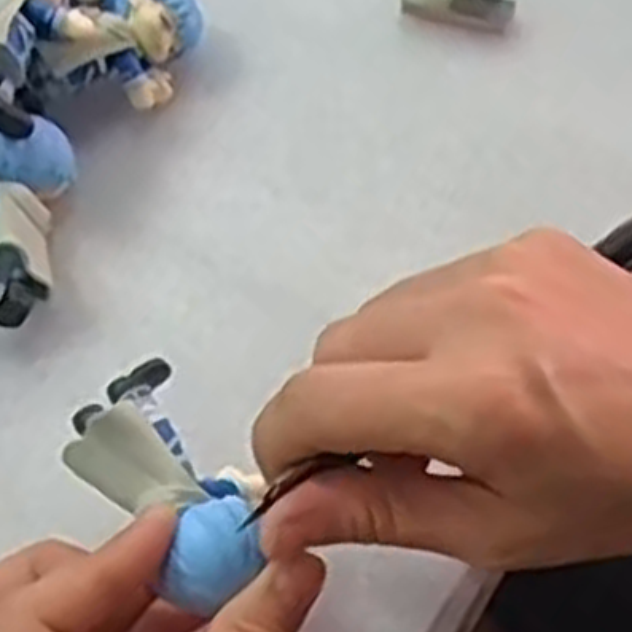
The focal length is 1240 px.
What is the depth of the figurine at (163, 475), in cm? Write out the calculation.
Opposite edges: (107, 387), (250, 585)
True size ≈ 5.8 cm
Apparent size = √((250 - 107)² + (585 - 387)²) = 244 px
Depth = focal length × true size / apparent size = 1240 × 5.8 / 244 = 29.5 cm
